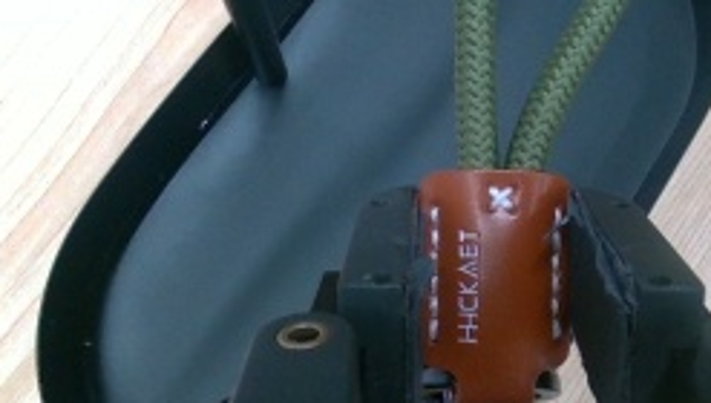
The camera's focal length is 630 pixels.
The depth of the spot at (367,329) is 0.08 m.
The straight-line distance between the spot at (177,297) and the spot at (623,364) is 0.19 m.
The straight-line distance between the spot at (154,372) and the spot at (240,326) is 0.03 m.
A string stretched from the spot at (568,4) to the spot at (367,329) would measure 0.22 m.
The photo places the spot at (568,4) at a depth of 0.25 m.
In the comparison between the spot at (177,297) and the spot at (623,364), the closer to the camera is the spot at (623,364).
